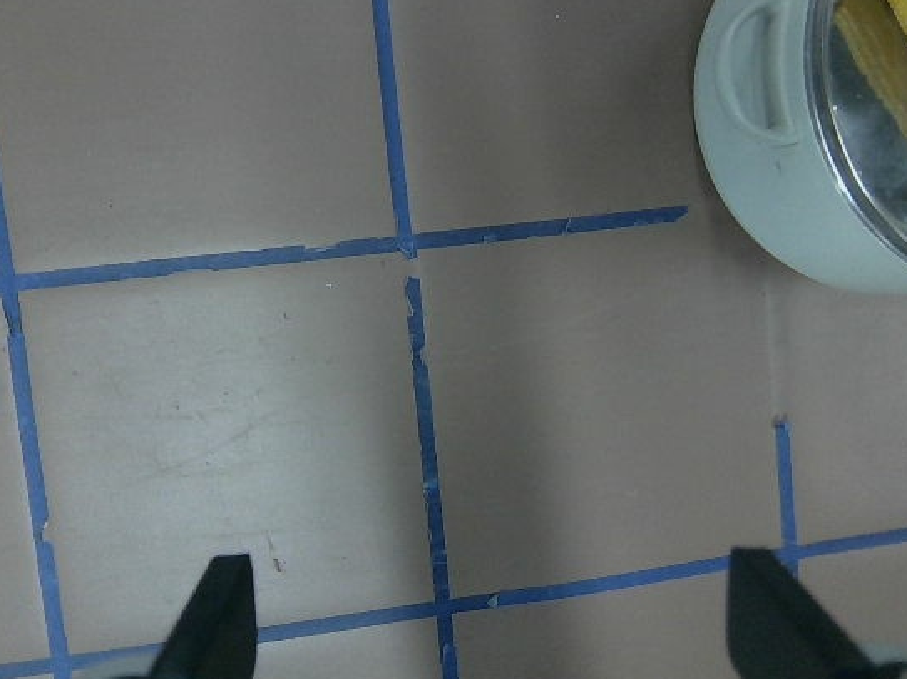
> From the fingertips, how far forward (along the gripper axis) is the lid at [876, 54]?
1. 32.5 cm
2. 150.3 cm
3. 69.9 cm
1
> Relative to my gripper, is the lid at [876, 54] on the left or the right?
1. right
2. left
1
